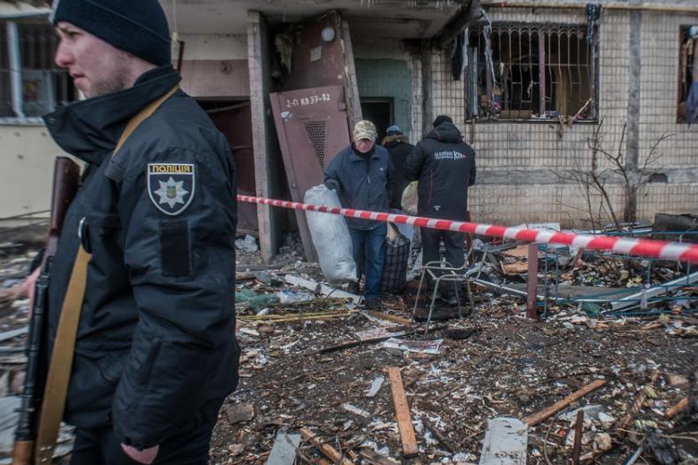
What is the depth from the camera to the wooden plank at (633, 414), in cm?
252.0
